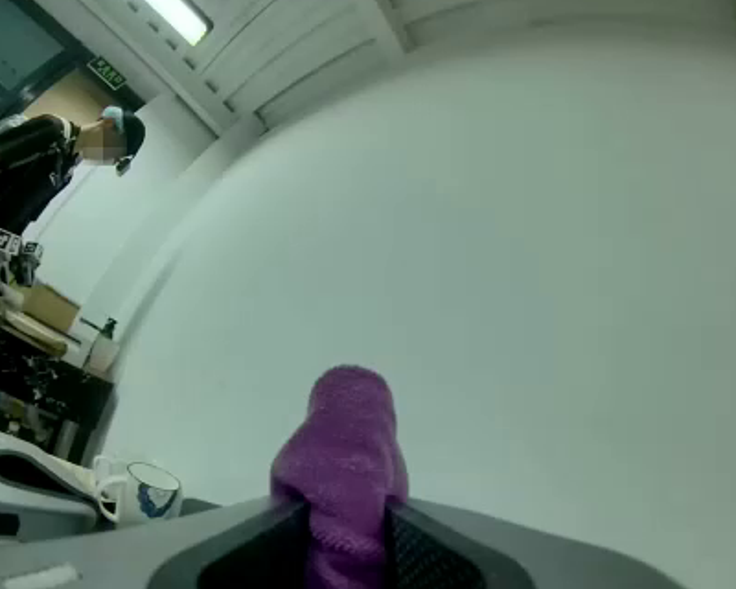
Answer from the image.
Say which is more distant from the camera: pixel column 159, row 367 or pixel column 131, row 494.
Pixel column 159, row 367.

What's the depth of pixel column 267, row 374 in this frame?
32.5 centimetres.

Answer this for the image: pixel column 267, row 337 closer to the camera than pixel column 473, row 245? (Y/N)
N.

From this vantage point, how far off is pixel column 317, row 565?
6.5 centimetres.

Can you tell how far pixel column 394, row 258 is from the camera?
34.1 centimetres.

